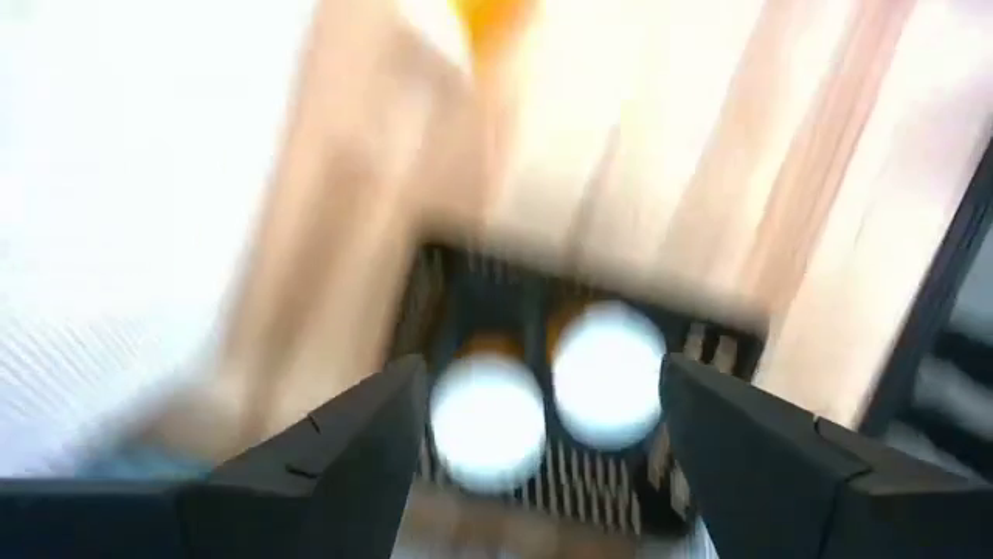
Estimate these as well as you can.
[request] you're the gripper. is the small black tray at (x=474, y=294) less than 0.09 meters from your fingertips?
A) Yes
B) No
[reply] B) No
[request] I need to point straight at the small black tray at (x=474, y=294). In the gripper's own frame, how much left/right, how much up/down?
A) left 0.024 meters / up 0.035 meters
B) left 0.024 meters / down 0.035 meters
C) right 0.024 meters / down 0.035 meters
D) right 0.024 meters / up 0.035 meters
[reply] B) left 0.024 meters / down 0.035 meters
